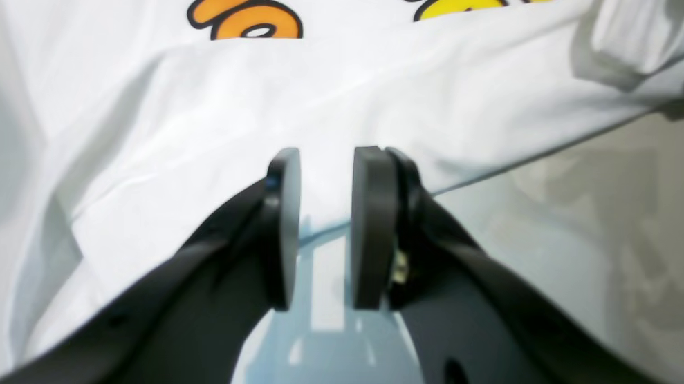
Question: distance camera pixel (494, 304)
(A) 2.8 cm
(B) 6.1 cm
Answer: B

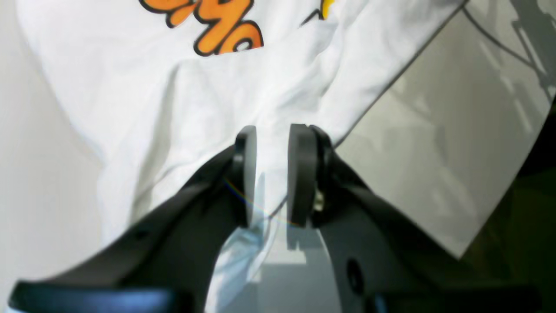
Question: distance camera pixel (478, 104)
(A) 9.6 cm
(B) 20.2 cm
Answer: B

